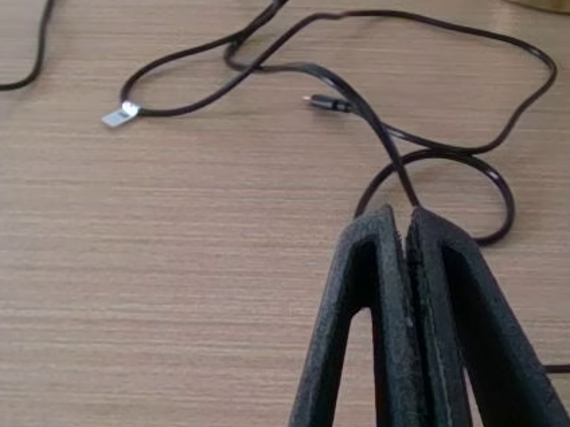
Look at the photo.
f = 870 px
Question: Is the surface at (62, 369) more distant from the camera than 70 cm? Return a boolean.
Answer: False

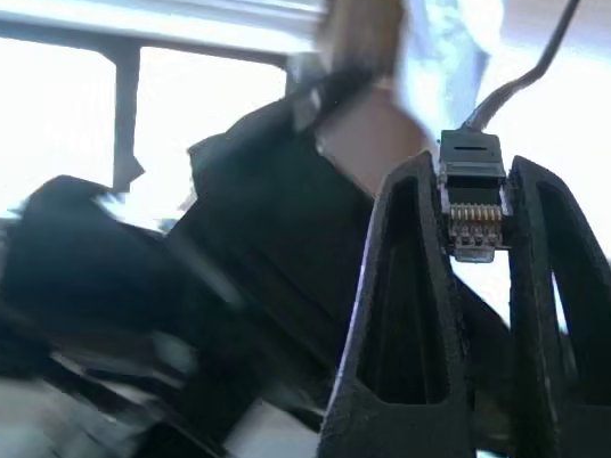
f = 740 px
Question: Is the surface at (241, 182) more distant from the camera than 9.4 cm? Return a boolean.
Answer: True

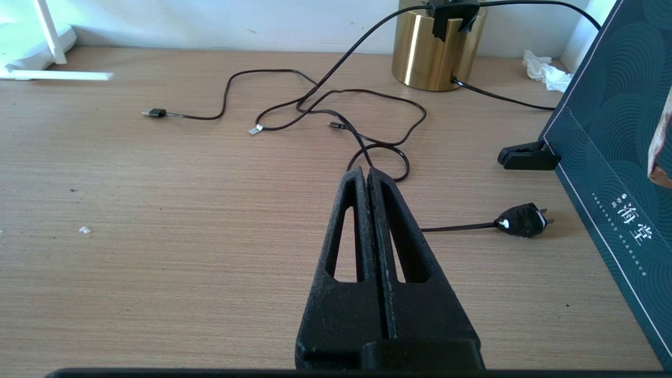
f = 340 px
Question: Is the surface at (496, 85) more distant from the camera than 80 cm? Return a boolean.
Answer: False

